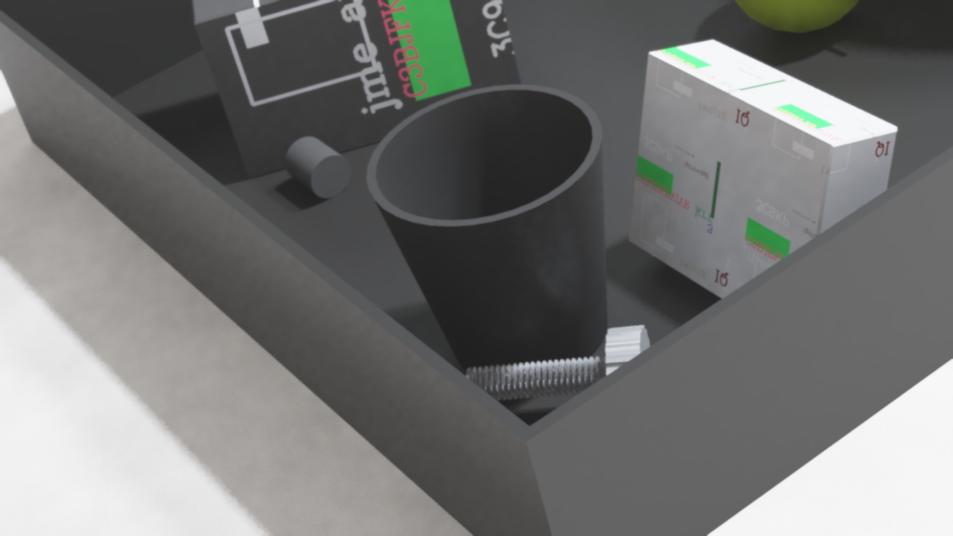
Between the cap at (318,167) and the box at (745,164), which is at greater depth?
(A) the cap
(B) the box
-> A
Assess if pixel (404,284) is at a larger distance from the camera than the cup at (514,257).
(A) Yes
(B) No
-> A
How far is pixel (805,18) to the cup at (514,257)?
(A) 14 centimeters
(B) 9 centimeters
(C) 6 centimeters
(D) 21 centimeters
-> D
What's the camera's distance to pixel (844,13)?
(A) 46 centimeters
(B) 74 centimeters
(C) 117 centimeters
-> B
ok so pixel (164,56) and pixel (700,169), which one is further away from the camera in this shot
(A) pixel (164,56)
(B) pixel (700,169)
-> A
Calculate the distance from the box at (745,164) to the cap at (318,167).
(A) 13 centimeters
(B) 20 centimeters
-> B
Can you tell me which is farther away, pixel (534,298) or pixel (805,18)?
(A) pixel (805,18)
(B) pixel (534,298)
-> A
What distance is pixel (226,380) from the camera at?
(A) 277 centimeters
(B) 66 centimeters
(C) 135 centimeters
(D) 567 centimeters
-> B
